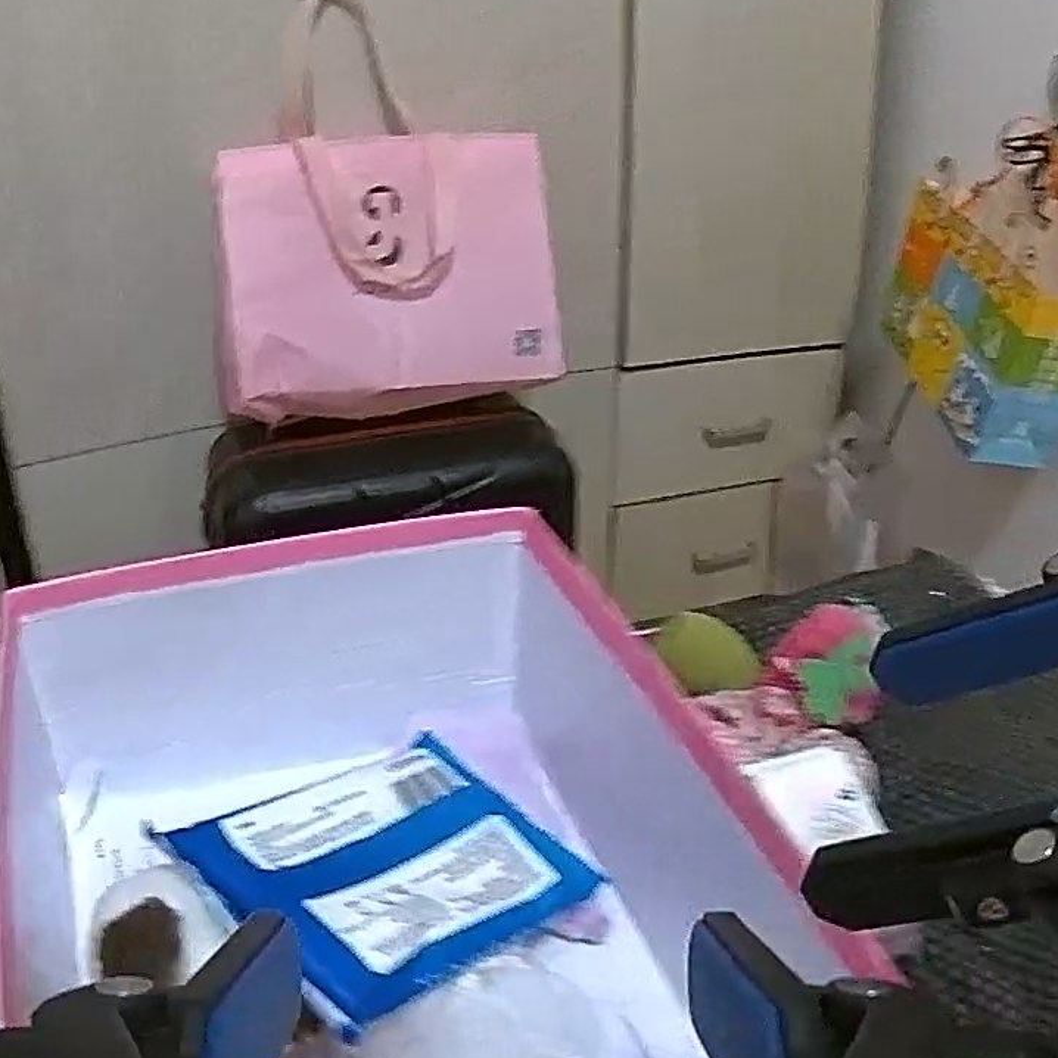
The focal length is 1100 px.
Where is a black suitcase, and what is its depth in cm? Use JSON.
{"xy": [386, 481], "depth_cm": 101.3}
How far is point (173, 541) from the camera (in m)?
1.20
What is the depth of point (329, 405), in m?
1.02
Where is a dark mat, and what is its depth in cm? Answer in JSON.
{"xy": [1027, 741], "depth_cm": 48.3}
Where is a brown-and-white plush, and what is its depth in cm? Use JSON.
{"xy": [148, 933], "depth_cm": 26.3}
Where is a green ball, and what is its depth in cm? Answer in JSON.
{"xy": [705, 652], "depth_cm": 49.2}
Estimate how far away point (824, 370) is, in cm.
137.6
